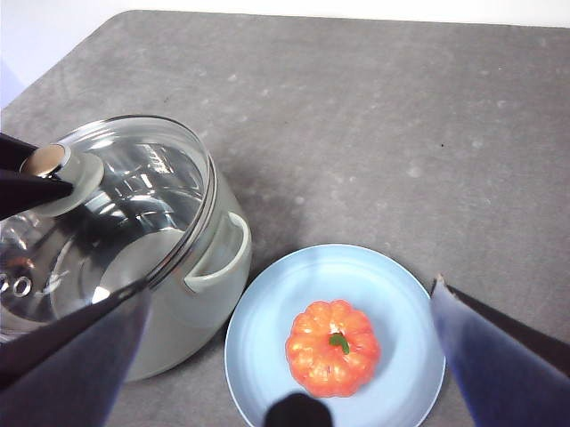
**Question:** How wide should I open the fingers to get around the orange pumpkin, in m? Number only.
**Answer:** 0.077

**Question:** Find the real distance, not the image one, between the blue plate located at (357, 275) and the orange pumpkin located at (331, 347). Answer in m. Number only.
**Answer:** 0.107

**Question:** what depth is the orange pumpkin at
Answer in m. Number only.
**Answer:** 0.327

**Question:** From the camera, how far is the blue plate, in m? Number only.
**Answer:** 0.417

